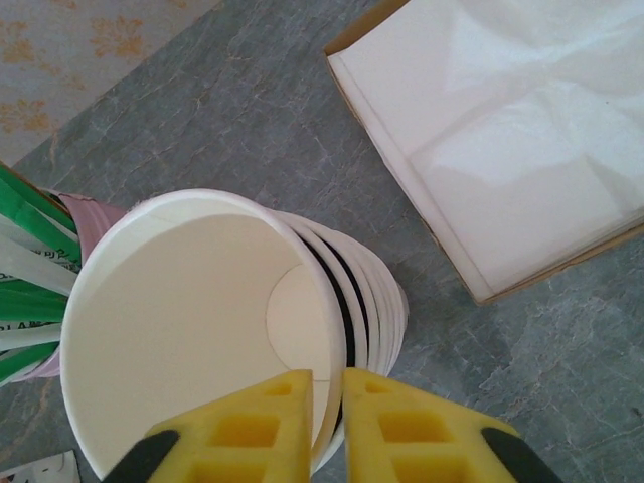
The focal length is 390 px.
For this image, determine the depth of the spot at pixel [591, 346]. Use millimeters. roughly 249 mm
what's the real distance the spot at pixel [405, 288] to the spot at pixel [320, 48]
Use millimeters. roughly 221 mm
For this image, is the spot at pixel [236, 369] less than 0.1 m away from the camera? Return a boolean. false
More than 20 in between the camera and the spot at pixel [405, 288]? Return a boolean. false
